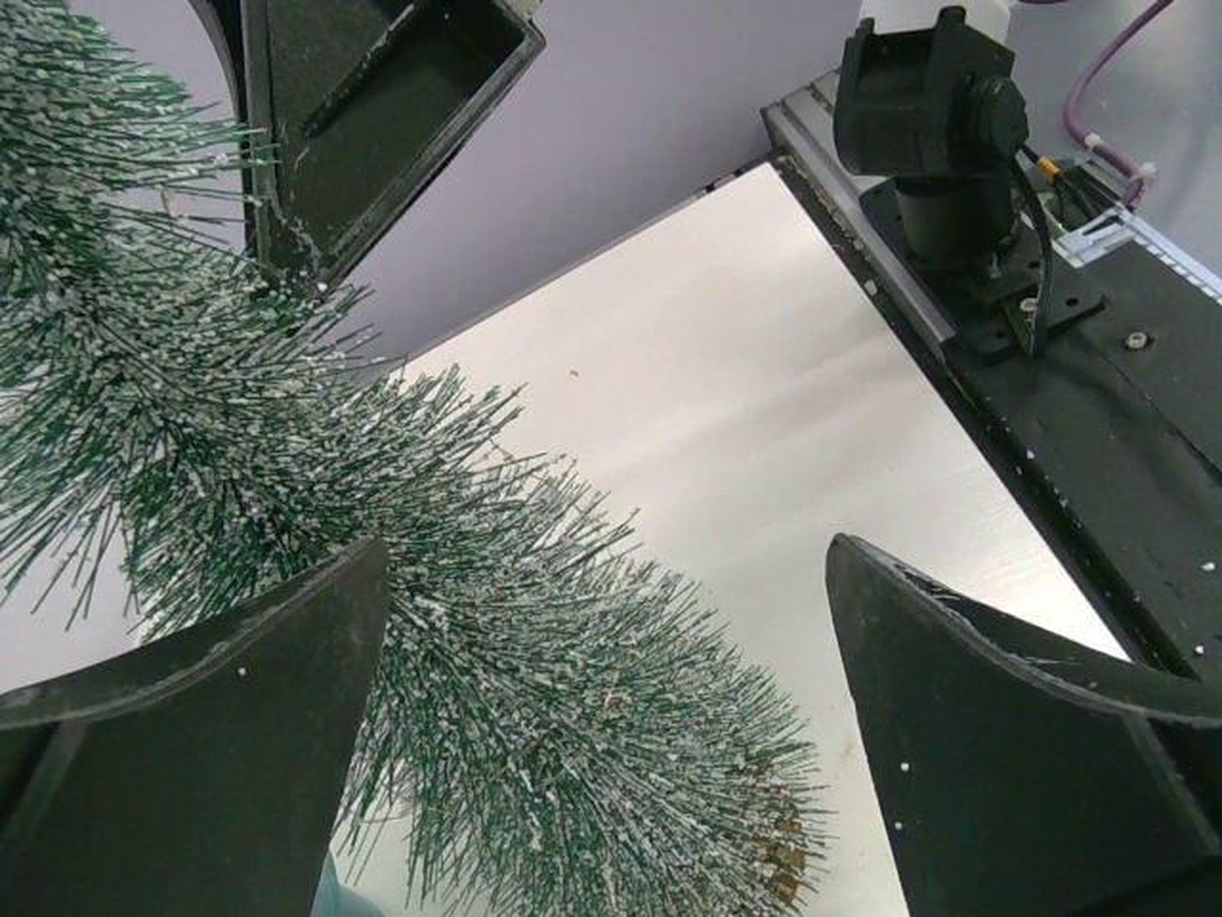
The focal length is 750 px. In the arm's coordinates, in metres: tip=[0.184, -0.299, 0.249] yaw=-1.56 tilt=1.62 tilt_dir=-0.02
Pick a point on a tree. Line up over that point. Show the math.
Tree: pixel (587, 759)
Going straight down, the gripper lands at: (894, 850)
Offset right in the picture ≈ -0.047 m
Offset up in the picture ≈ -0.008 m (measured parallel to the ground, though from here the point appears above the landing spot)
Picture right, in the arm's axes = (cos(yaw), sin(yaw)) = (cos(-1.56), sin(-1.56)) = (0.011, -1.000)
Picture up, in the arm's axes = (-sin(yaw), cos(yaw)) = (1.000, 0.011)
Move = offset right × picture right + offset up × picture up = -0.047 × (0.011, -1.000) + (-0.008) × (1.000, 0.011) = (-0.009, 0.047) m
Goal = tip + move = (0.184, -0.299) + (-0.009, 0.047) = (0.175, -0.252) m
Distance to move = √((-0.009)² + 0.047²) = 0.048 m
Lined up before moving (within 0.02 m)? 0.048 ≥ 0.02, so no
